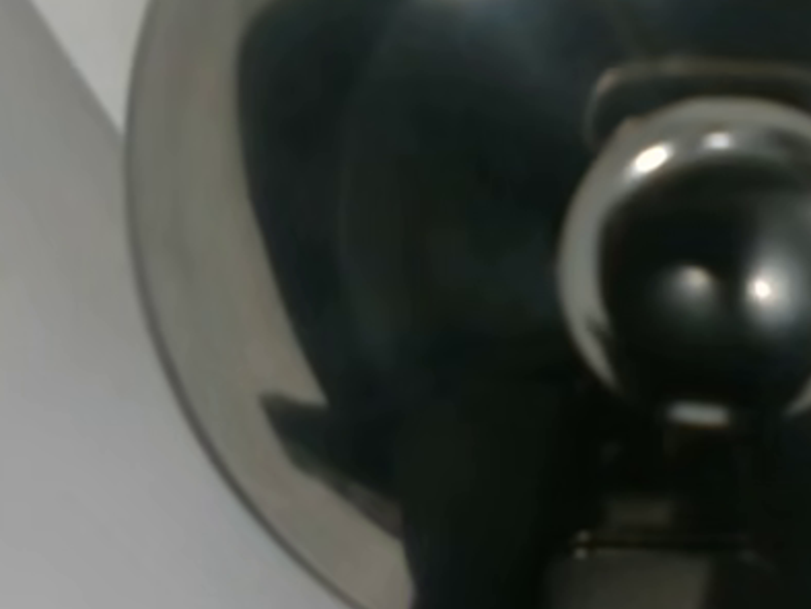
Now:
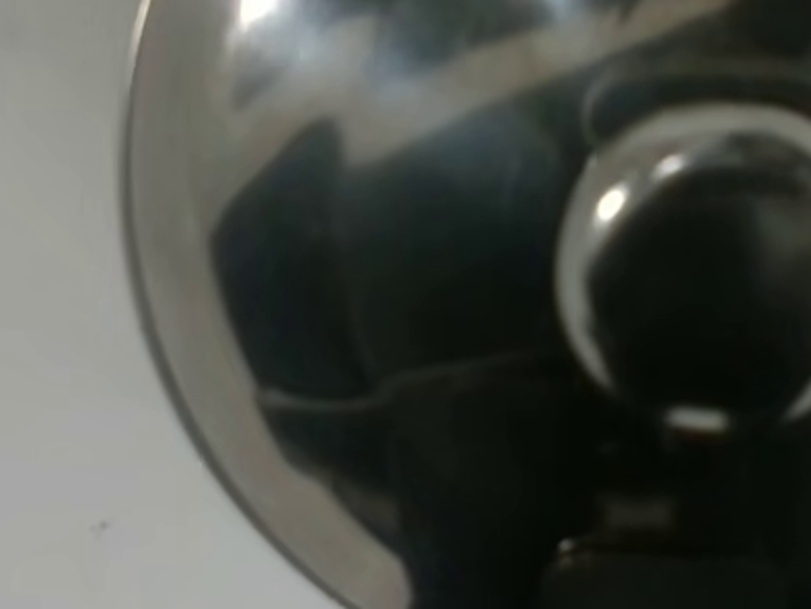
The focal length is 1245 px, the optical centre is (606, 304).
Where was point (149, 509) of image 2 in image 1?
out of view
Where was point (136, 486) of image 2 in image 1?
out of view
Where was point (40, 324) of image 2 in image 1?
out of view
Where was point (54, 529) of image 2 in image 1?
out of view
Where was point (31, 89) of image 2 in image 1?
out of view
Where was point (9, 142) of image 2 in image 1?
out of view
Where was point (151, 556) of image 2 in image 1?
out of view
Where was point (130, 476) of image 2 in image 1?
out of view
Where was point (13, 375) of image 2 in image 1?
out of view
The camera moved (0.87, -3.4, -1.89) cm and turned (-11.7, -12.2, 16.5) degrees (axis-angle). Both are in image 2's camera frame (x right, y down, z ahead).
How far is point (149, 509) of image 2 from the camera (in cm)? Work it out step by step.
Match in image 1: out of view, so can't triangulate
Depth by eye ~ 37.3 cm
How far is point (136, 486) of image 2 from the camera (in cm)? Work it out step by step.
Match in image 1: out of view, so can't triangulate
Depth by eye ~ 37.3 cm
